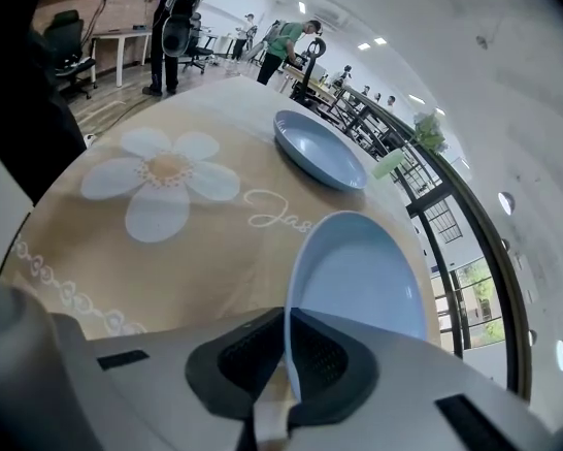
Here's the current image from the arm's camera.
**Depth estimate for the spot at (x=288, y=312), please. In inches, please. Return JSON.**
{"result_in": 4.0}

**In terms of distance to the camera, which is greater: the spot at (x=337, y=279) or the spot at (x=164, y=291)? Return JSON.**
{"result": "spot at (x=337, y=279)"}

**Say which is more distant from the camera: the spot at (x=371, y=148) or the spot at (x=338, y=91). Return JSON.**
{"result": "spot at (x=371, y=148)"}

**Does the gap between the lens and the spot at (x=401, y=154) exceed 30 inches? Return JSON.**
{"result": false}

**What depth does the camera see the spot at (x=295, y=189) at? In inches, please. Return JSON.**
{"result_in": 9.2}

